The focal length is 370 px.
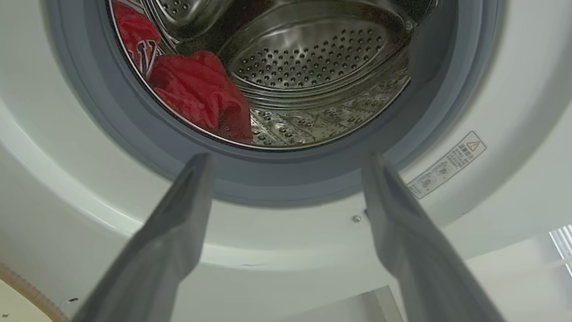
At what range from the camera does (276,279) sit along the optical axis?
43.1 cm

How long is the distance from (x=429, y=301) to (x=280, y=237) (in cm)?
35.8

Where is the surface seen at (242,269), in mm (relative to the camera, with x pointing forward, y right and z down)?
(422, -48, 121)

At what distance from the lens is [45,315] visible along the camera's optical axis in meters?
0.391

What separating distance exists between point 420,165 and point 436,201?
1.94 inches

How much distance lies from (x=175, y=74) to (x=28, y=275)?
30.3cm

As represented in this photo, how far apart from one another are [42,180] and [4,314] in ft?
0.519

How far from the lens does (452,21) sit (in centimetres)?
27.7

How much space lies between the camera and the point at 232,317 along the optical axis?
1.595 feet

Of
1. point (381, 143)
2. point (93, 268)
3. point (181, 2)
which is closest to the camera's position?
point (381, 143)

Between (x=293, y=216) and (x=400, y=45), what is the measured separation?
44.5cm

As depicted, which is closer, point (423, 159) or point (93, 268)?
point (423, 159)

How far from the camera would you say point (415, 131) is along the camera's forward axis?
12.85 inches

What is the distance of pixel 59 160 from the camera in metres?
0.364

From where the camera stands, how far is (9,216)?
390 mm

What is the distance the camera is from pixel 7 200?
376 millimetres

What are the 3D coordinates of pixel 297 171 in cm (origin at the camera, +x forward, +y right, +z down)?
(39.5, 1.2, 1.1)

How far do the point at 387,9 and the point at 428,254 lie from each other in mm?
648

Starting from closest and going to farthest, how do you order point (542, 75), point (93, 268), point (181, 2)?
point (542, 75) → point (93, 268) → point (181, 2)

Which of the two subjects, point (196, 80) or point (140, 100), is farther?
point (196, 80)

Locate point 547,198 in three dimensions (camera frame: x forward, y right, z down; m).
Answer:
(0.342, 0.245, 0.036)

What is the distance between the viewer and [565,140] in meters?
0.304

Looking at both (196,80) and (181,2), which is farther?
(181,2)
